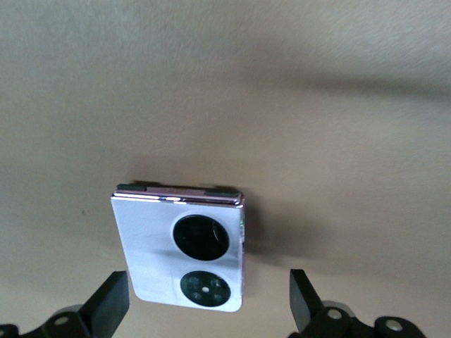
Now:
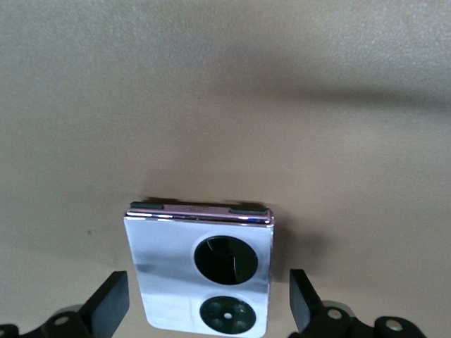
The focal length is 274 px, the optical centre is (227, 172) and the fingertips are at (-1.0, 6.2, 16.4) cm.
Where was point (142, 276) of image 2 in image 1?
[128, 251]
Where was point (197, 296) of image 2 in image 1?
[178, 271]
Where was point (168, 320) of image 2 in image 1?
[153, 293]
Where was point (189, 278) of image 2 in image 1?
[169, 254]
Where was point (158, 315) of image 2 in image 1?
[144, 288]
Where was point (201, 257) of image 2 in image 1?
[179, 235]
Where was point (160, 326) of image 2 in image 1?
[147, 298]
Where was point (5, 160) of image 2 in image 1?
[8, 146]
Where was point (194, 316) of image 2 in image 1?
[175, 289]
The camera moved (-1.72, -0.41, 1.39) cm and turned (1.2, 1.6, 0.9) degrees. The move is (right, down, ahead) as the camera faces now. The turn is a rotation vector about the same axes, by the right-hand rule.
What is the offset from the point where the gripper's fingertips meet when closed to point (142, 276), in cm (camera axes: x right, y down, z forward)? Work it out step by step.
Match in image 1: (128, 251)
Lens distortion: small
Corrected for the turn = (128, 251) rotated by (-1.2, -1.6, -0.9) degrees = (120, 260)
Shift in x = 120 - 142 = -22 px
Pixels from centre = 120 - 227 = -107 px
Depth = (focal length * move right - pixels from centre * move ahead) / shift = (274 * (-1.72) - (-107) * 1.39) / (-22) = (-471.28 - (-148.73)) / (-22) = -322.55 / (-22) = 14.7 cm
Right of the camera = (x - centre x) * depth / focal length = (142 - 227) * 14.7 / 274 = -4.6 cm
Down from the camera = (y - centre y) * depth / focal length = (276 - 172) * 14.7 / 274 = 5.6 cm
Offset = (right, down, depth) - fingertips = (-4.6, 5.6, 14.7) - (-1.0, 6.2, 16.4) = (-3.6, -0.6, -1.7) cm
If I closed now, would that point be between the fingertips? maybe
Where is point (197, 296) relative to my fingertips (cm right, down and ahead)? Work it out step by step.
Match in image 1: (178, 271)
Lens distortion: small
Corrected for the turn = (178, 271) rotated by (-1.2, -1.6, -0.9) degrees = (171, 279)
Shift in x = 171 - 197 = -26 px
Pixels from centre = 171 - 227 = -56 px
Depth = (focal length * move right - pixels from centre * move ahead) / shift = (274 * (-1.72) - (-56) * 1.39) / (-26) = (-471.28 - (-77.84)) / (-26) = -393.44 / (-26) = 15.1 cm
Right of the camera = (x - centre x) * depth / focal length = (197 - 227) * 15.1 / 274 = -1.7 cm
Down from the camera = (y - centre y) * depth / focal length = (296 - 172) * 15.1 / 274 = 6.8 cm
Offset = (right, down, depth) - fingertips = (-1.7, 6.8, 15.1) - (-1.0, 6.2, 16.4) = (-0.7, 0.6, -1.3) cm
If I closed now, would that point be between the fingertips? yes
